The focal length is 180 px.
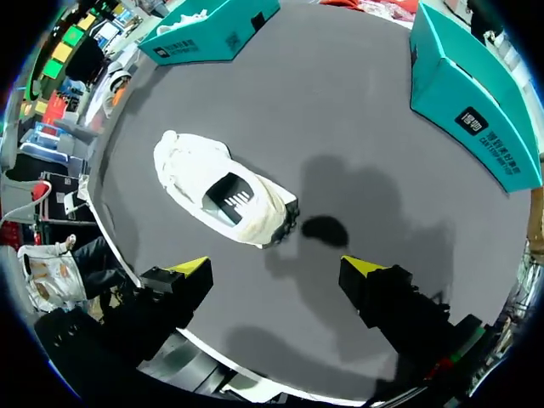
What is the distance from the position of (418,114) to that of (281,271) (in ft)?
1.207

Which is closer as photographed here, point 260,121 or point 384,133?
point 384,133

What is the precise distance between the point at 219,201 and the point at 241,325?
0.230 m

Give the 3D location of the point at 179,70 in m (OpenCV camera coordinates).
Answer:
(-0.281, -0.373, 0.386)

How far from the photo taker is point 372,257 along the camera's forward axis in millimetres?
228

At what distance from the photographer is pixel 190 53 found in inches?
13.07

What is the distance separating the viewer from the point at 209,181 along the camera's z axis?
197mm

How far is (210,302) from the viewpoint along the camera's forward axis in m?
0.286

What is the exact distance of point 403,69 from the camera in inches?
9.18

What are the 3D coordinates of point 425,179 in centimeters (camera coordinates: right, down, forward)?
(24.6, -2.7, 21.5)

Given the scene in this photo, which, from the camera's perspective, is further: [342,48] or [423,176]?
[342,48]

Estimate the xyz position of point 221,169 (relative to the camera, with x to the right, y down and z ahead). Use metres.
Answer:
(-0.061, -0.031, 0.201)

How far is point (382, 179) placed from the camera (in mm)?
236

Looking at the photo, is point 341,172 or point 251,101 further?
point 251,101

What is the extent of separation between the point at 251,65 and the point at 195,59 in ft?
0.626

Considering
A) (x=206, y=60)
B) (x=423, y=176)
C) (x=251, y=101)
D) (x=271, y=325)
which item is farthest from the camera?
(x=206, y=60)

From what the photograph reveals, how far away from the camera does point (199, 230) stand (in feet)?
1.000

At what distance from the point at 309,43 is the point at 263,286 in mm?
499

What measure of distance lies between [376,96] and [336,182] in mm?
183

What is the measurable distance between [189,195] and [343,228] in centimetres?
21.6

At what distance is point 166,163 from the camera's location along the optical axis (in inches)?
9.39

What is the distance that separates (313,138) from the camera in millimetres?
269

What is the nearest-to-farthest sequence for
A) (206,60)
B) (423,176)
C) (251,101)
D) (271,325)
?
(423,176) → (271,325) → (251,101) → (206,60)
